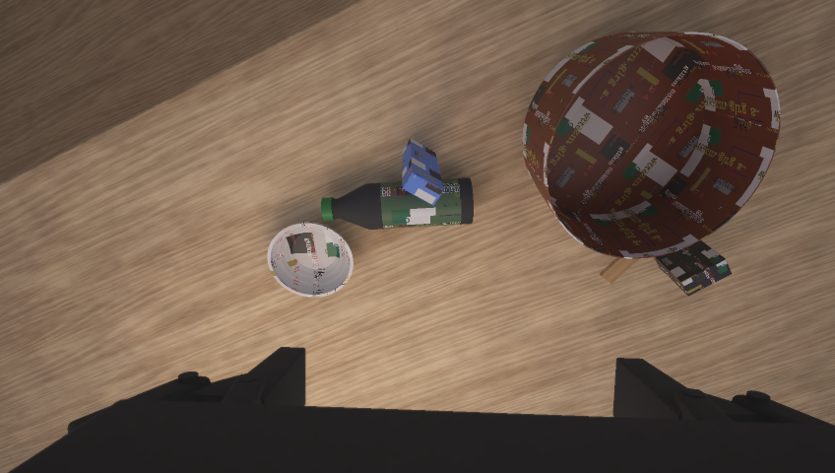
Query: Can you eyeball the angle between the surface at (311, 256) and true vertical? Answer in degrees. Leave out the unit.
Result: 90
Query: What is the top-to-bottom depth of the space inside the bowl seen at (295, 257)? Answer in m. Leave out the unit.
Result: 0.032
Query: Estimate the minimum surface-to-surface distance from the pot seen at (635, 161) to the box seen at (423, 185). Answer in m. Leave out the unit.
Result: 0.108
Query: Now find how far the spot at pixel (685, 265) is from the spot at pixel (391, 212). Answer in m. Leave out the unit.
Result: 0.402
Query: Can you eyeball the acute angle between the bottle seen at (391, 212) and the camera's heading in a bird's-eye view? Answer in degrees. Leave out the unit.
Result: 90
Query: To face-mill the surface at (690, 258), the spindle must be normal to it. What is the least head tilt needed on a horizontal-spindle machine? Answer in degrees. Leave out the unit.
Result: 0
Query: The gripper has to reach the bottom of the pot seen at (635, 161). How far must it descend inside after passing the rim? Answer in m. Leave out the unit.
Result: 0.116
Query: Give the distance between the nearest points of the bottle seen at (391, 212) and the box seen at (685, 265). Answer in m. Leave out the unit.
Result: 0.282
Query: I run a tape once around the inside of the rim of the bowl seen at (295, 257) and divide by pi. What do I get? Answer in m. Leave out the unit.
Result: 0.106
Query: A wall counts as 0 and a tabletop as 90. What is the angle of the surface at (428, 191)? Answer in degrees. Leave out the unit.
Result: 90
